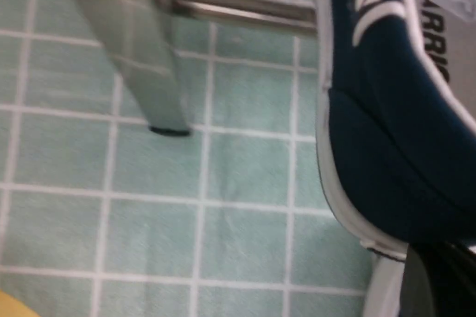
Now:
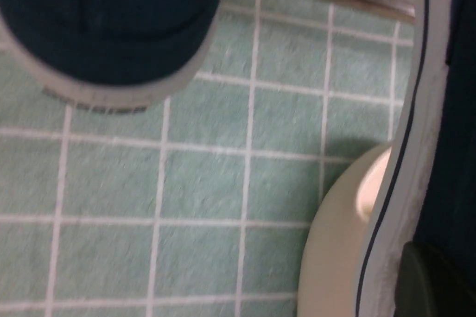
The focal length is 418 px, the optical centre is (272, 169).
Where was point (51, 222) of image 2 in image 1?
[278, 291]
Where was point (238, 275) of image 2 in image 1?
out of view
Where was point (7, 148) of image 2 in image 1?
[242, 219]
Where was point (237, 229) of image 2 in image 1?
hidden
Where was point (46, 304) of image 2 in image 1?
out of view
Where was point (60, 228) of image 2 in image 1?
[286, 297]
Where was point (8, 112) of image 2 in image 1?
[243, 185]
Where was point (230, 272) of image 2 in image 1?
out of view
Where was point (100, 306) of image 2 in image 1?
out of view
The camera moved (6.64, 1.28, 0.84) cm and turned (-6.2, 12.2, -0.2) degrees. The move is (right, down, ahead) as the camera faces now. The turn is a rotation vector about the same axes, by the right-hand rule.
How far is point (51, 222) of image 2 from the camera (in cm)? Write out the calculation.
Same point in image 1: (278, 291)
Lens distortion: small
Without the rotation = (278, 291) rotated by (6.2, -12.2, 0.2) degrees = (188, 245)
Disparity in x = 188 − 51 = 137 px
Pixels from centre = 188 − 272 = -84 px
Depth = (focal length × move right − pixels from centre × move ahead) ÷ disparity = (418 × 6.64 − (-84) × 0.84) ÷ 137 = (2775.52 − (-70.56)) ÷ 137 = 2846.08 ÷ 137 = 20.8 cm
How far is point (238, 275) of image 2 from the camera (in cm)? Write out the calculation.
Same point in image 1: out of view, so can't triangulate
Depth by eye ≈ 23.8 cm
